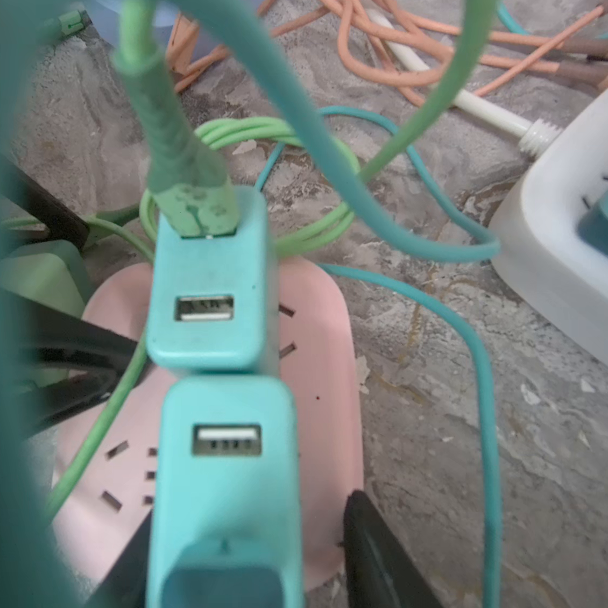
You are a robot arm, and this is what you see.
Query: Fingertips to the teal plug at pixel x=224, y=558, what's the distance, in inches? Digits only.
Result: 1.5
